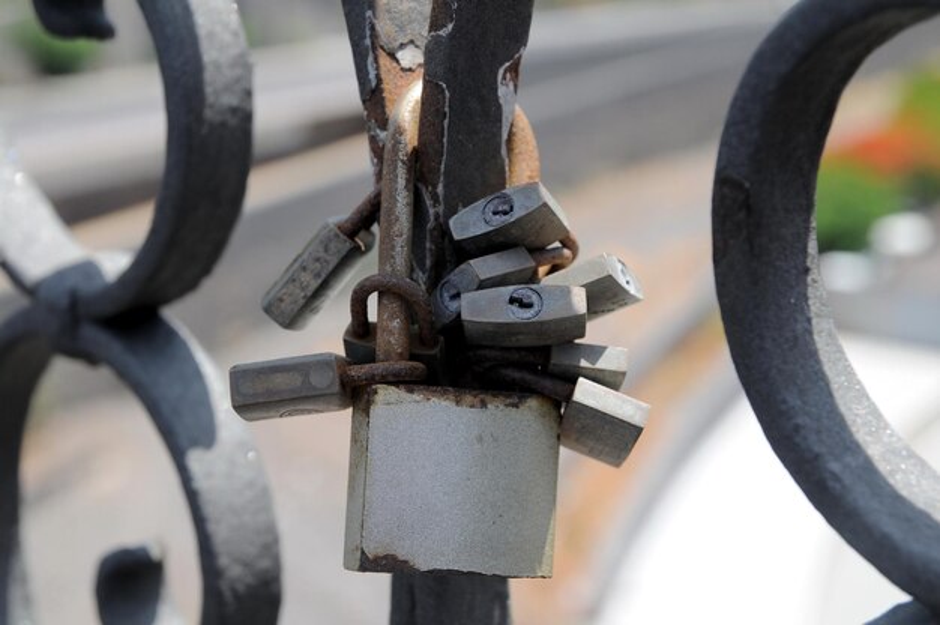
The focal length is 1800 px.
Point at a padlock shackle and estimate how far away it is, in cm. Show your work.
Pixel: (398, 230)
Endpoints: (392, 359), (419, 80)
Apparent size = √((419 − 392)² + (359 − 80)²) = 280 px
True size ≈ 7.0 cm
Depth = focal length × true size / apparent size = 1800 × 7.0 / 280 = 45.0 cm
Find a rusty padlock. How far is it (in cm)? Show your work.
Pixel: (445, 439)
Endpoints: (404, 96), (467, 570)
Apparent size = √((467 − 404)² + (570 − 96)²) = 478 px
True size ≈ 11.5 cm
Depth = focal length × true size / apparent size = 1800 × 11.5 / 478 = 43.3 cm
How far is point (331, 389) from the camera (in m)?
0.44
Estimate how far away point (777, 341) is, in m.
0.41
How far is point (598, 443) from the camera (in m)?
0.44
